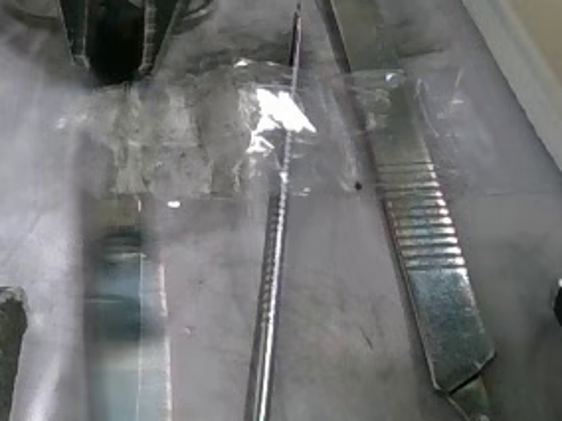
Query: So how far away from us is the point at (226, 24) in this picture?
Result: About 6.0 in
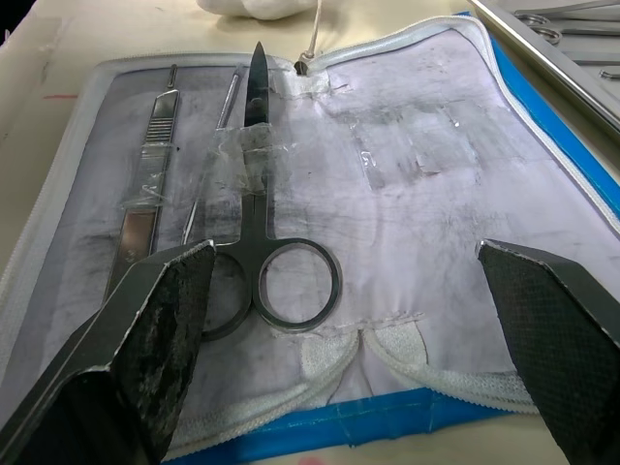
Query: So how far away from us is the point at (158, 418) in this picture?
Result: About 2.6 in
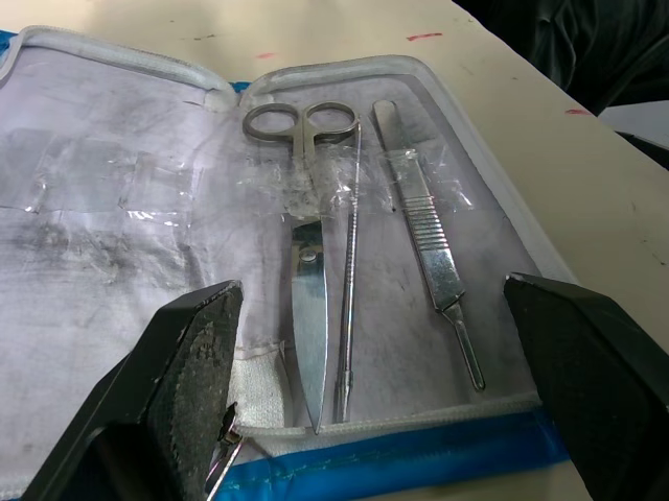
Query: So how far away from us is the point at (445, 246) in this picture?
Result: About 4.5 in
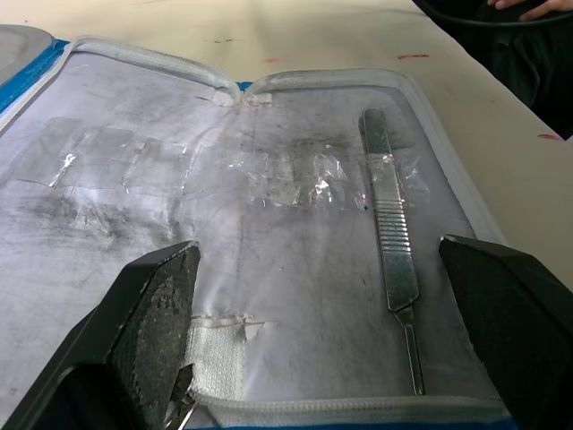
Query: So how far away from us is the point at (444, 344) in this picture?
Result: About 3.3 in
